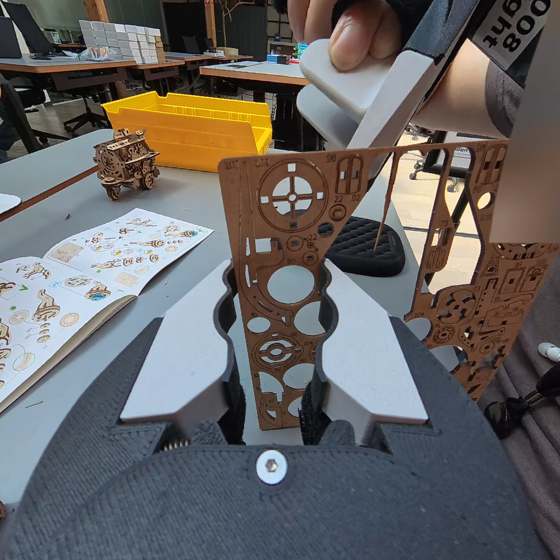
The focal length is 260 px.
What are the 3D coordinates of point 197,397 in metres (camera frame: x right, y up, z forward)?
(-0.021, -0.030, 0.066)

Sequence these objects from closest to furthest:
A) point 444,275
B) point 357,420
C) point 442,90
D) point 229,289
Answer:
point 357,420 → point 229,289 → point 442,90 → point 444,275

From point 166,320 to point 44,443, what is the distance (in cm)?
17.4

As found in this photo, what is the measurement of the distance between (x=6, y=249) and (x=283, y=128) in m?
2.144

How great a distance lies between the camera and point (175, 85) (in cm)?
375.6

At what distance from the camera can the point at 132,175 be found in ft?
1.425

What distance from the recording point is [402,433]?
5.8cm

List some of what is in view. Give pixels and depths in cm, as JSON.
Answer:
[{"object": "built wooden model", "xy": [125, 163], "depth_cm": 40.9}, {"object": "laser-cut wooden parts sheet", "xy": [308, 163], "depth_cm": 10.6}, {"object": "open instruction booklet", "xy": [70, 294], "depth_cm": 25.2}, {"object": "yellow bin", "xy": [187, 129], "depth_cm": 49.8}, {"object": "grey table", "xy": [139, 308], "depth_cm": 26.7}, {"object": "thin hanging stick", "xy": [386, 203], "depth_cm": 13.5}]

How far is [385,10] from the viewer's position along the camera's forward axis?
0.376ft

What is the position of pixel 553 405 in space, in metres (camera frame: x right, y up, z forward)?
(0.228, -0.106, 0.216)

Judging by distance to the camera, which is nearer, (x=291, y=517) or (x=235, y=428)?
(x=291, y=517)

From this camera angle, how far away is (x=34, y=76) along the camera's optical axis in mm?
1842

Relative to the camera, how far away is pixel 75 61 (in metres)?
1.969

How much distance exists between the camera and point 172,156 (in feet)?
1.776

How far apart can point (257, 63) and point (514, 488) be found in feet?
8.643

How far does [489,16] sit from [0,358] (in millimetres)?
407

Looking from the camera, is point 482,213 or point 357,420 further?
point 482,213

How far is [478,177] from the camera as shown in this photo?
0.113 metres
